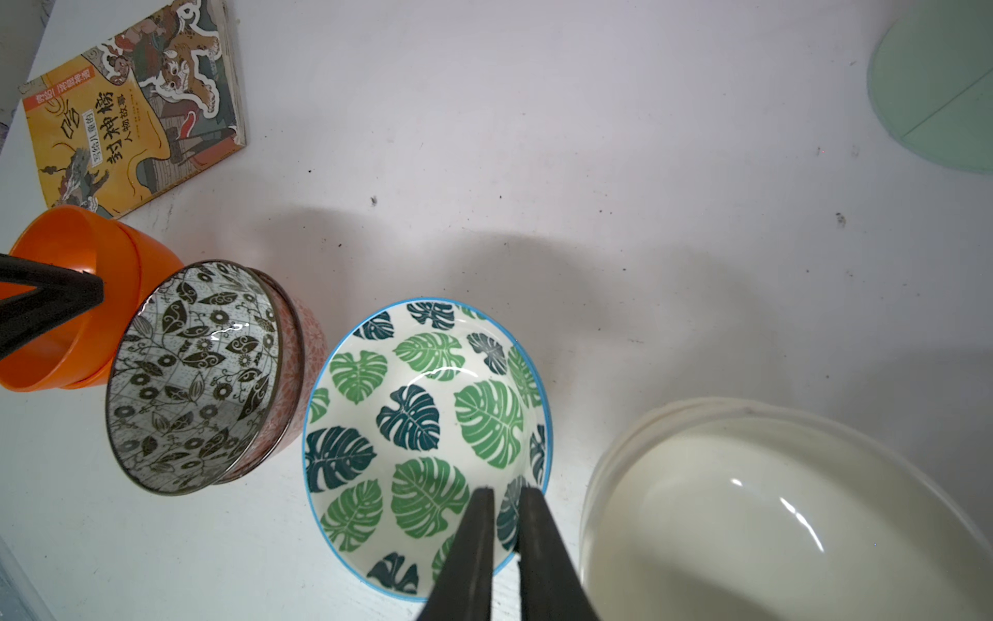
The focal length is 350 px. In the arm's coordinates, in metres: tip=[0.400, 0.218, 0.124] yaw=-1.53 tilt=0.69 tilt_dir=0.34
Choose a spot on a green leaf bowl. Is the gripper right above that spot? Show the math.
Green leaf bowl: pixel (429, 419)
Where the gripper would land: (531, 461)
Error right in the image ≈ -0.067 m
Error up in the image ≈ 0.011 m
Image right, in the arm's axes = (cos(yaw), sin(yaw)) = (cos(-1.53), sin(-1.53)) = (0.041, -0.999)
Image up, in the arm's axes = (-sin(yaw), cos(yaw)) = (0.999, 0.041)
Move = error right · image right + error up · image up = -0.067 · (0.041, -0.999) + 0.011 · (0.999, 0.041) = (0.008, 0.067) m
New position = tip + move = (0.400, 0.218) + (0.008, 0.067) = (0.408, 0.285) m
Length of the move = √(0.008² + 0.067²) = 0.067 m
Lined up (within 0.02 m)? 0.067 ≥ 0.02, so no
